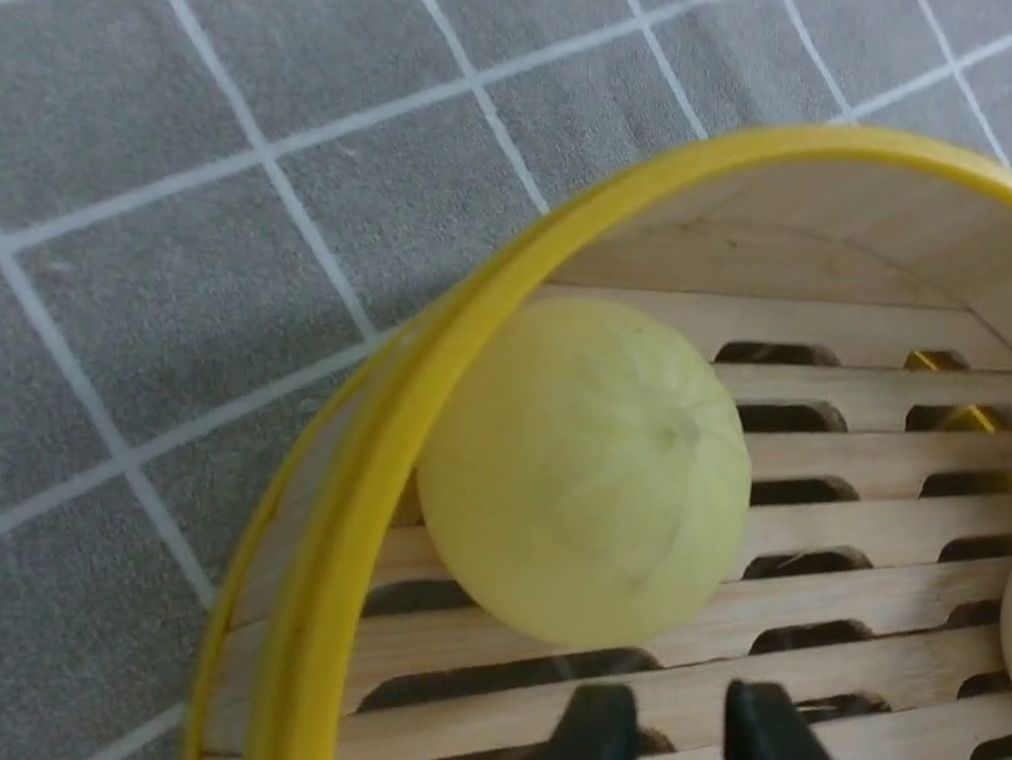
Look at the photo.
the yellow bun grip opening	1.9 inches
